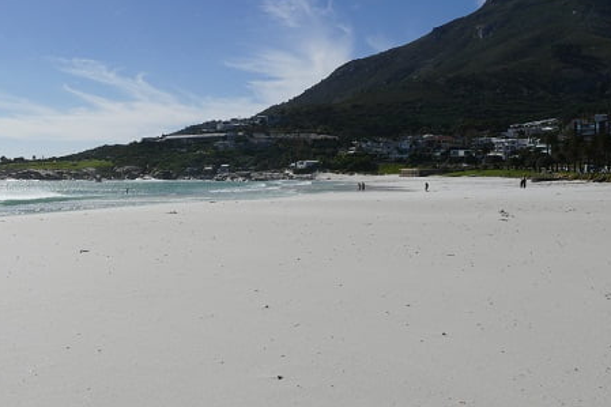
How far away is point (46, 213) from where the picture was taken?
93.4ft

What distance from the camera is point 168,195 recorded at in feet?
182

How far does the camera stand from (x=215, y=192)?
200ft

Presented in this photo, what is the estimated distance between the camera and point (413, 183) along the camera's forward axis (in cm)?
8052

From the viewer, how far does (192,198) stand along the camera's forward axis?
46.5 metres

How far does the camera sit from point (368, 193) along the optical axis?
49.2m

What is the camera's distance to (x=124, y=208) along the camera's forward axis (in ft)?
102
